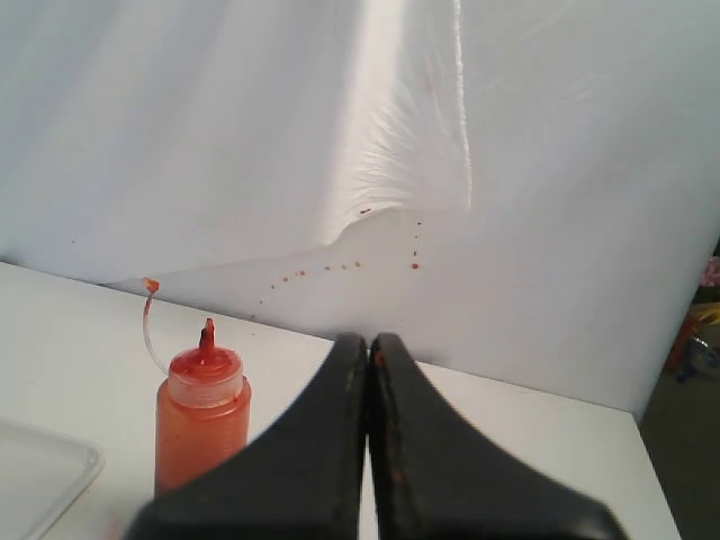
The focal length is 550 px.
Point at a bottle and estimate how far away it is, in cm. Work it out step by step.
Location: (206, 393)
Endpoints: (156, 406), (249, 409)
Span in pixels = √((249 - 156)² + (409 - 406)²) = 93 px
True span ≈ 6.8 cm
Distance from the camera = focal length × true span / span in pixels = 550 × 6.8 / 93 = 40.2 cm
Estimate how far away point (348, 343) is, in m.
0.112
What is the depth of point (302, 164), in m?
0.736
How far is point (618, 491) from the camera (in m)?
0.639
